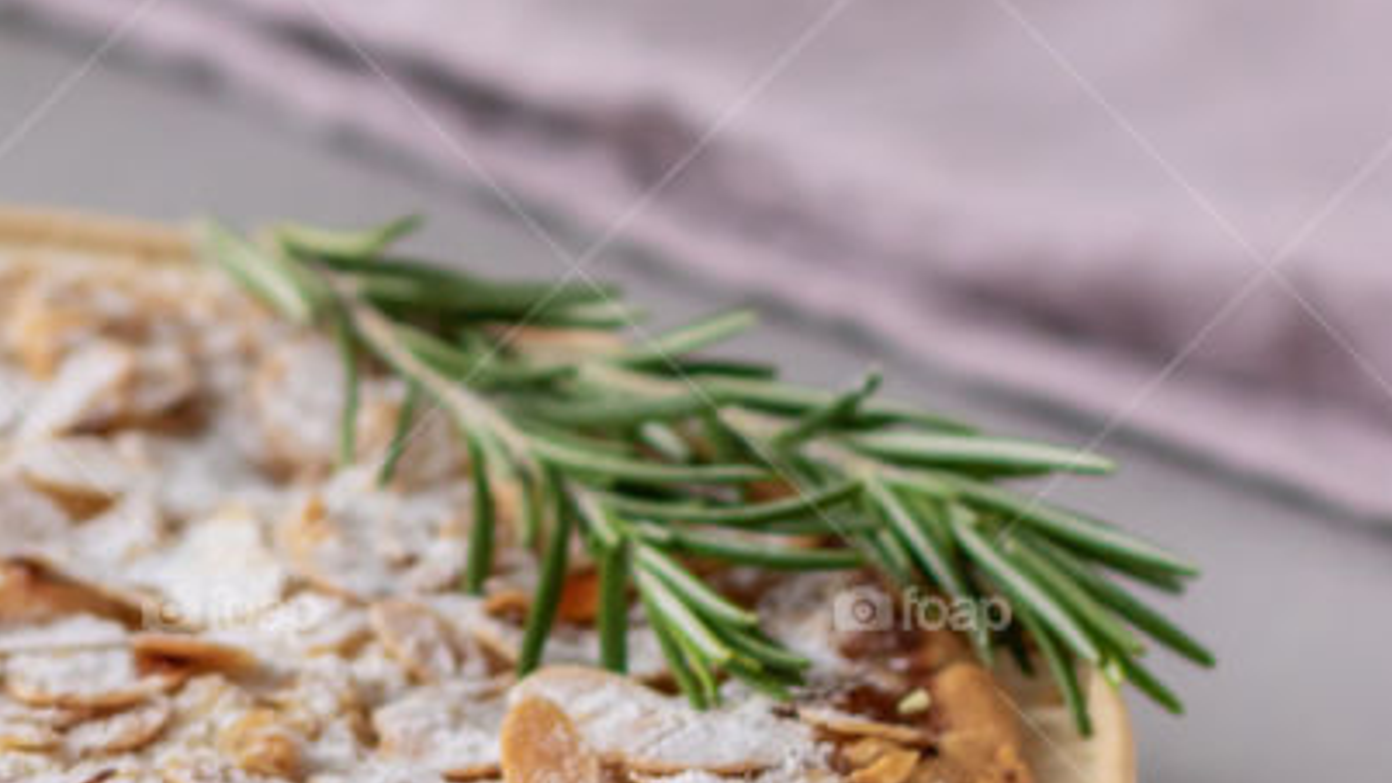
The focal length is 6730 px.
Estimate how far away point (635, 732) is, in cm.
55.0
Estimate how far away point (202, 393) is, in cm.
60.9
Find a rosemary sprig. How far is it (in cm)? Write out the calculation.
Location: (711, 472)
Opposite edges: (206, 244), (1206, 660)
Apparent size = √((1206 - 206)² + (660 - 244)²) = 1083 px
True size ≈ 9.3 cm
Depth = focal length × true size / apparent size = 6730 × 9.3 / 1083 = 57.8 cm
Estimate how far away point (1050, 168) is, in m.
0.694
